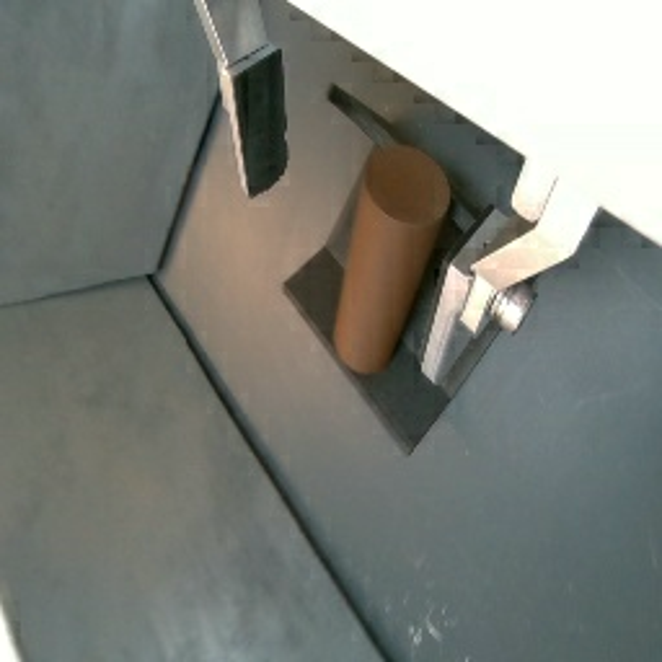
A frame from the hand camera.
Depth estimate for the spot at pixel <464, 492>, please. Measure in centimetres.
26.3 cm
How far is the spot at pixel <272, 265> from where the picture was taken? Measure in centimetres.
33.0 cm
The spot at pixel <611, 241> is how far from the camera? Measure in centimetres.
21.0 cm
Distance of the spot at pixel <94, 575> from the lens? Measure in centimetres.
31.6 cm
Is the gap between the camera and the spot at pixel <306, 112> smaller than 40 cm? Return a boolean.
true
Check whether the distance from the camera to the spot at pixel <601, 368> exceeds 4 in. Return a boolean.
true
